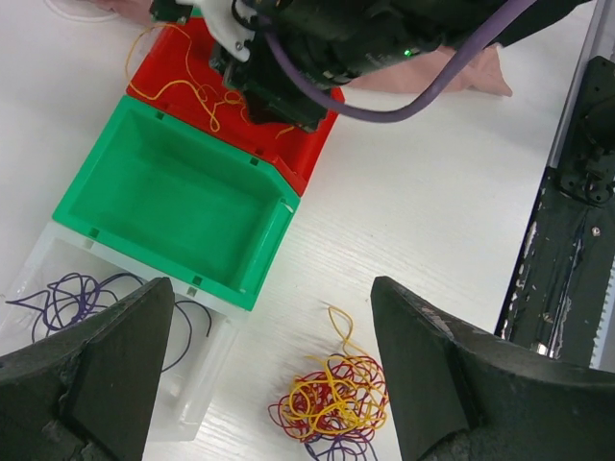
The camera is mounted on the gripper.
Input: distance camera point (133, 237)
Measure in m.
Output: approximately 0.391 m
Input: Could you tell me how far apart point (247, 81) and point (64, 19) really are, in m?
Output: approximately 0.275 m
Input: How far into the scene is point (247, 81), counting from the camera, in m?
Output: approximately 0.280 m
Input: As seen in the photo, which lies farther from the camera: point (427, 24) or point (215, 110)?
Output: point (215, 110)
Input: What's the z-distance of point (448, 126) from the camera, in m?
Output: approximately 0.504 m
